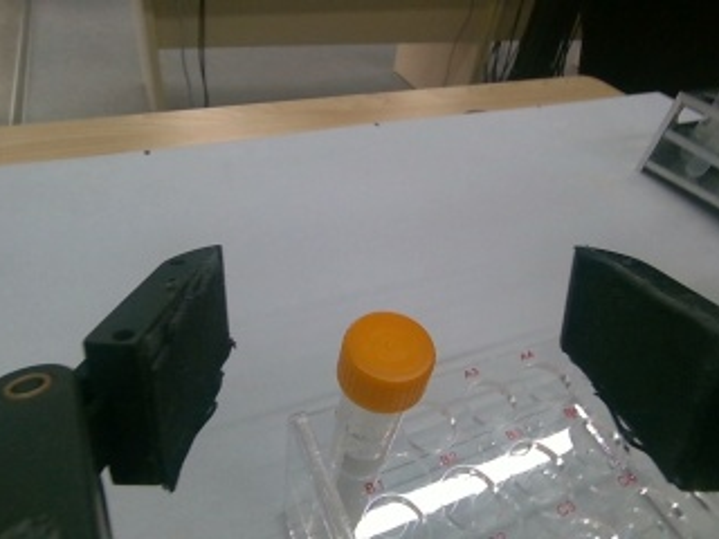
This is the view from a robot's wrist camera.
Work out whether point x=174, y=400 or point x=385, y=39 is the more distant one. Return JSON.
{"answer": "point x=385, y=39"}
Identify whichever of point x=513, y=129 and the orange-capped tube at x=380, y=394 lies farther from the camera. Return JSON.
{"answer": "point x=513, y=129"}
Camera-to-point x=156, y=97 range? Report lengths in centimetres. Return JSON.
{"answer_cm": 151.0}
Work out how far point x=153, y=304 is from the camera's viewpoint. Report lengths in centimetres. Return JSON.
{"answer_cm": 7.3}
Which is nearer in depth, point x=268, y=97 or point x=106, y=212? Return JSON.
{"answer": "point x=106, y=212"}
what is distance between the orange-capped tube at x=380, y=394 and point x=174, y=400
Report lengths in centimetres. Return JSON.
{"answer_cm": 4.6}
